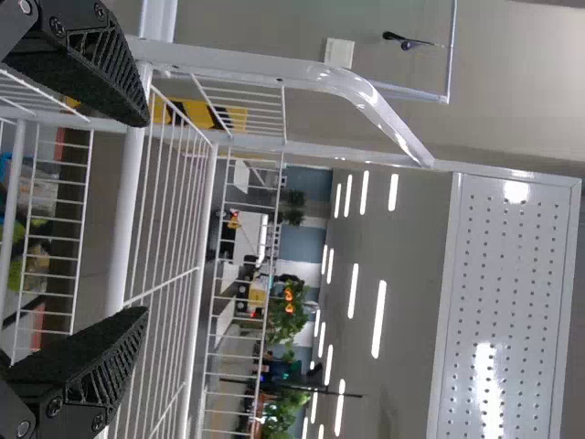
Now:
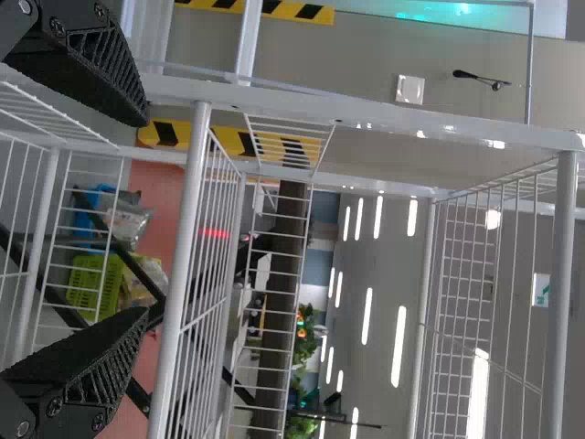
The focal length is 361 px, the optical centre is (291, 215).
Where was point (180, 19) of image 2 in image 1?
out of view
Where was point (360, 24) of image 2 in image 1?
out of view
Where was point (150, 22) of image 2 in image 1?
out of view
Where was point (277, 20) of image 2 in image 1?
out of view
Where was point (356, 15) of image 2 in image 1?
out of view
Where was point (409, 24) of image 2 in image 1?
out of view
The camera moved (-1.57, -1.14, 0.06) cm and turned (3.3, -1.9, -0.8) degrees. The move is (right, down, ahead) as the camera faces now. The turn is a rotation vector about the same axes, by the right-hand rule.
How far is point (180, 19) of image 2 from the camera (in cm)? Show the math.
Same point in image 1: out of view, so can't triangulate
Estimated depth: about 160.2 cm
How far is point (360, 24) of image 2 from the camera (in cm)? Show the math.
Same point in image 1: out of view, so can't triangulate
Estimated depth: about 159.7 cm
